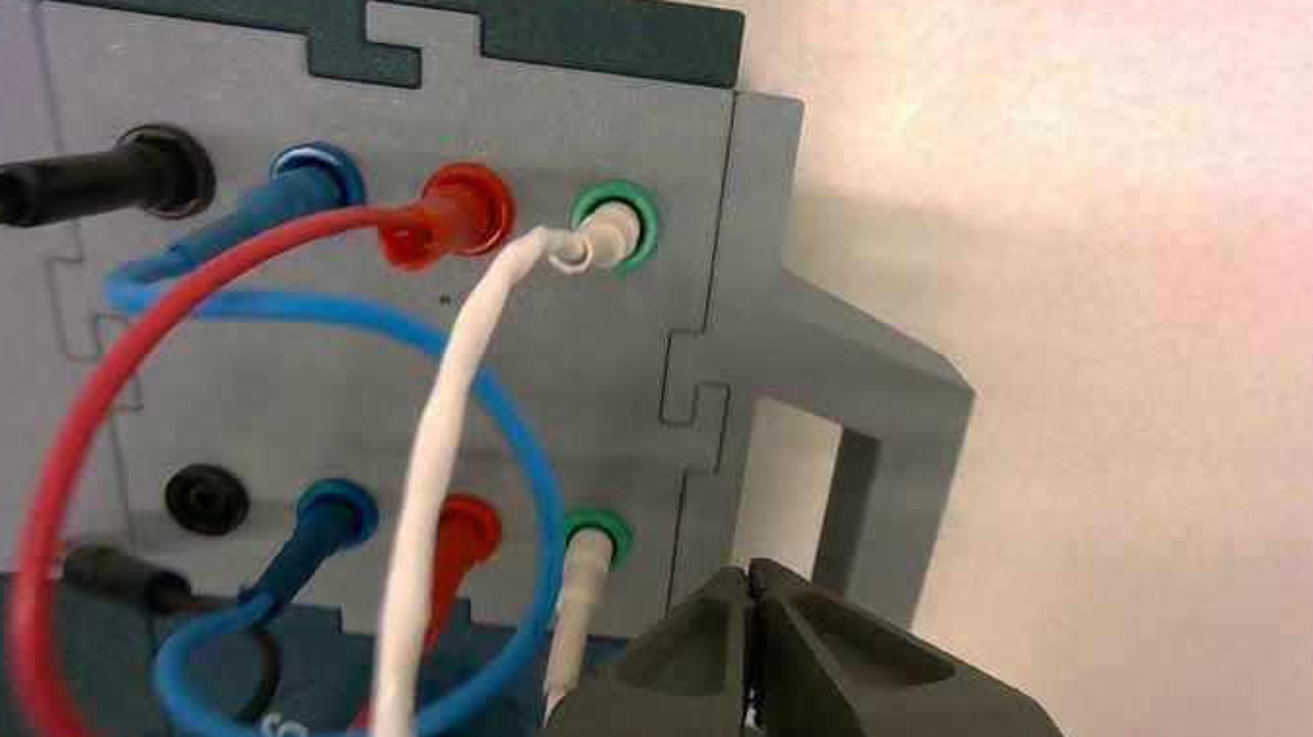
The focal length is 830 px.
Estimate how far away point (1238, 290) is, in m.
0.235
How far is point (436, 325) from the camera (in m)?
0.147
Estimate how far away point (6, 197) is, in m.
0.104
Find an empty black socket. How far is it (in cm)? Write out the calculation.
Pixel: (203, 496)
Endpoints: (164, 499), (249, 499)
Apparent size = 249 - 164 = 85 px
True size ≈ 1.5 cm
Depth = focal length * true size / apparent size = 830 * 1.5 / 85 = 14.6 cm
